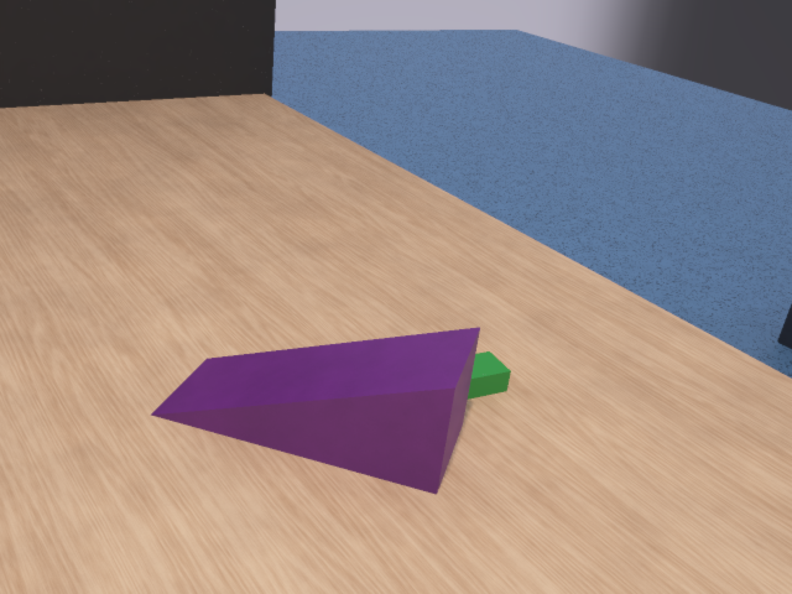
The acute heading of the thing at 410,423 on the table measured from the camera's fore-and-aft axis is 77 degrees.
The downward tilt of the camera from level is 27 degrees.
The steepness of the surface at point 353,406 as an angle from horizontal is 90 degrees.
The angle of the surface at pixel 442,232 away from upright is 90 degrees.
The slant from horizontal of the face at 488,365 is 0 degrees.
